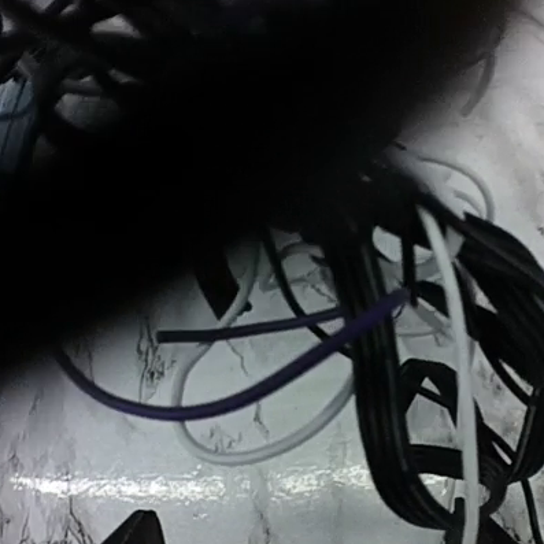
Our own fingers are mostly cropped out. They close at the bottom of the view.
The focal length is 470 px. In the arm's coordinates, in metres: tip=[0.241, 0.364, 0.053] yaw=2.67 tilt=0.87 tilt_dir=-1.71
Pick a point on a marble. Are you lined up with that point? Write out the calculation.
Marble: at (288, 540)
Going straight down, the gripper lands at: (358, 515)
Offset right in the image ≈ -0.024 m
Offset up in the image ≈ -0.009 m
Image right, in the arm's axes = (cos(yaw), sin(yaw)) = (cos(2.67), sin(2.67)) = (-0.891, 0.454)
Image up, in the arm's axes = (-sin(yaw), cos(yaw)) = (-0.454, -0.891)
Move = offset right · image right + offset up · image up = -0.024 · (-0.891, 0.454) + (-0.009) · (-0.454, -0.891) = (0.025, -0.003) m
Goal = tip + move = (0.241, 0.364) + (0.025, -0.003) = (0.266, 0.361) m
Length of the move = √(0.025² + (-0.003)²) = 0.025 m
Lined up (within 0.02 m)? 0.025 ≥ 0.02, so no
